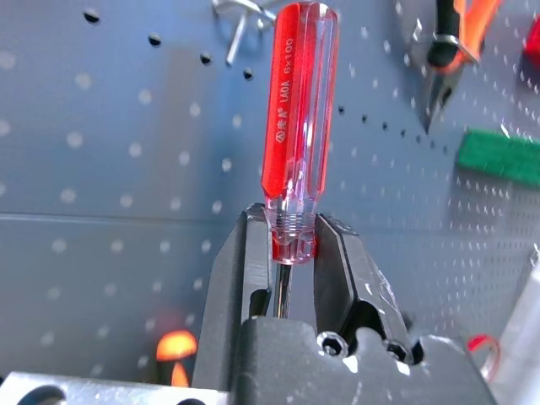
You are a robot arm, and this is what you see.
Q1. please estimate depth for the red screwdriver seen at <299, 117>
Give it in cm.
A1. The camera is 16.7 cm from the red screwdriver seen at <299, 117>.

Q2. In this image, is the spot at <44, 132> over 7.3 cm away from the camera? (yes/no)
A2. yes

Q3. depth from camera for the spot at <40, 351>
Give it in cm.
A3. About 14.9 cm.

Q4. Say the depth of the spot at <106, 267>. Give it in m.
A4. It's 0.154 m away.

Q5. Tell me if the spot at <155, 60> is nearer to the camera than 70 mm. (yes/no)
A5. no

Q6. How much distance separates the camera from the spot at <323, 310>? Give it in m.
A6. It's about 0.143 m away.

